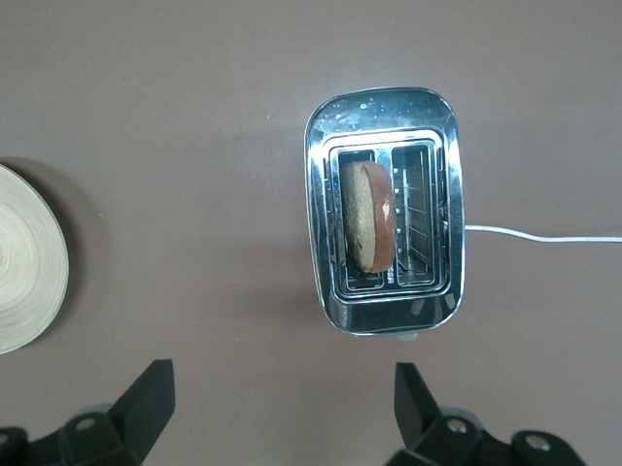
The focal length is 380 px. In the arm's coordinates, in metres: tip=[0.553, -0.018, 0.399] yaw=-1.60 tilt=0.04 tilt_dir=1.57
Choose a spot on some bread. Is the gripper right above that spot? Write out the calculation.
Bread: at (365, 183)
Where the gripper would land: (313, 242)
Gap right in the picture ≈ 0.054 m
Gap up in the picture ≈ 0.083 m
Picture right, in the arm's axes = (cos(yaw), sin(yaw)) = (cos(-1.60), sin(-1.60)) = (-0.029, -1.000)
Picture up, in the arm's axes = (-sin(yaw), cos(yaw)) = (1.000, -0.029)
Move = gap right · picture right + gap up · picture up = 0.054 · (-0.029, -1.000) + 0.083 · (1.000, -0.029) = (0.081, -0.056) m
Goal = tip + move = (0.553, -0.018) + (0.081, -0.056) = (0.634, -0.074) m
Length of the move = √(0.081² + (-0.056)²) = 0.098 m
Lined up (within 0.02 m)? 0.098 ≥ 0.02, so no
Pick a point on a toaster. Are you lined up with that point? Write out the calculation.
Toaster: at (400, 128)
Where the gripper would land: (313, 242)
Gap right in the picture ≈ 0.090 m
Gap up in the picture ≈ 0.135 m
Picture right, in the arm's axes = (cos(yaw), sin(yaw)) = (cos(-1.60), sin(-1.60)) = (-0.029, -1.000)
Picture up, in the arm's axes = (-sin(yaw), cos(yaw)) = (1.000, -0.029)
Move = gap right · picture right + gap up · picture up = 0.090 · (-0.029, -1.000) + 0.135 · (1.000, -0.029) = (0.132, -0.094) m
Goal = tip + move = (0.553, -0.018) + (0.132, -0.094) = (0.685, -0.112) m
Length of the move = √(0.132² + (-0.094)²) = 0.162 m
Lined up (within 0.02 m)? 0.162 ≥ 0.02, so no
